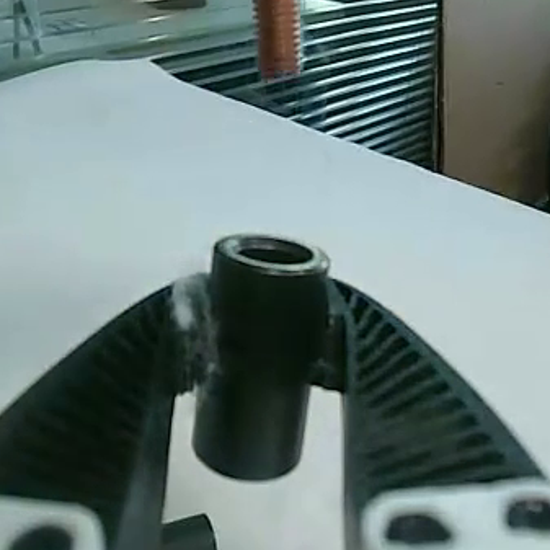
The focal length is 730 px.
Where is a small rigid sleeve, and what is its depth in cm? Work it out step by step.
Pixel: (261, 345)
Endpoints: (244, 480), (279, 237)
Size in the image = sqrt((279 - 244)^2 + (480 - 237)^2) = 246 px
True size: about 4.3 cm
Distance from the camera = focal length * true size / size in the image = 730 * 4.3 / 246 = 12.8 cm
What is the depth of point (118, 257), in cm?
40.0
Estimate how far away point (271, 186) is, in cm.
49.4
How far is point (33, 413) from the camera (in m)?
0.095
